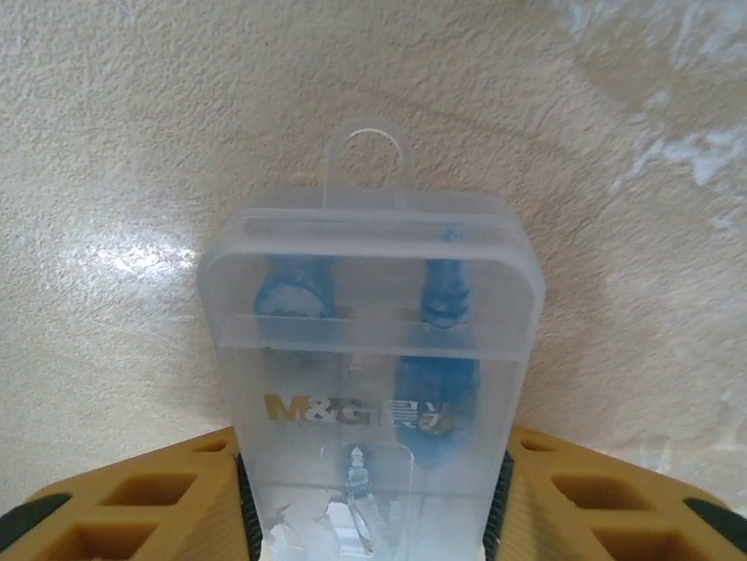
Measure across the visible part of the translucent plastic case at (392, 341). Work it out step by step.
Physical span ≈ 4.1 cm
Edge pixels: (213, 341), (532, 341)
Span in the image = 532 − 213 = 319 px
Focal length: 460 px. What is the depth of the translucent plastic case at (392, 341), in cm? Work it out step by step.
Depth = focal length × physical span / span in the image = 460 × 4.1 / 319 = 5.9 cm
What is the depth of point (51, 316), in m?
0.081
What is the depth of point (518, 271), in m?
0.053
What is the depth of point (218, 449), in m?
0.080
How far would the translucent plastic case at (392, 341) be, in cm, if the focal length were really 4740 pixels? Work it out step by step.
Depth = focal length × physical span / span in the image = 4740 × 4.1 / 319 = 60.9 cm
